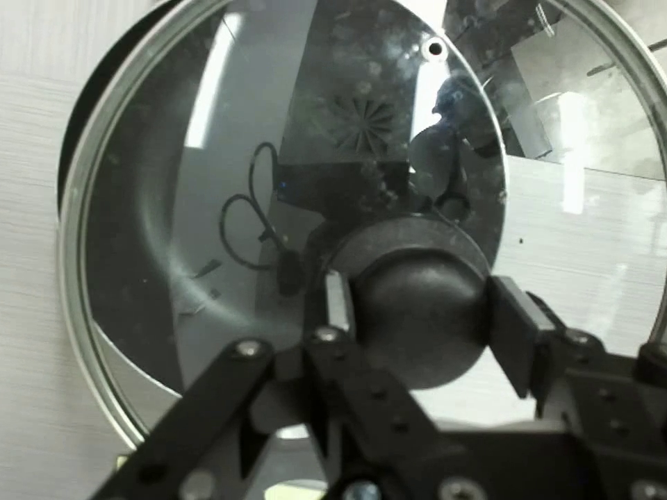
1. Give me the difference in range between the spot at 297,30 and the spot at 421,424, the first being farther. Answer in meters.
0.105
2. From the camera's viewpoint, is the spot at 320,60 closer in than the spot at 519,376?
no
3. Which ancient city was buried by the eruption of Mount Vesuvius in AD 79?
Pompeii
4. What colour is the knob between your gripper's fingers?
Black
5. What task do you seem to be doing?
Moving a glass lid by its knob
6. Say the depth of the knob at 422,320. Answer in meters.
0.155
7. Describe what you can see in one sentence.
A black gripper is around the dark round knob of a clear glass lid with a metal rim, with a dark round piece of cookware beneath it on a pale surface, and lights and other shapes are reflected in the glass.
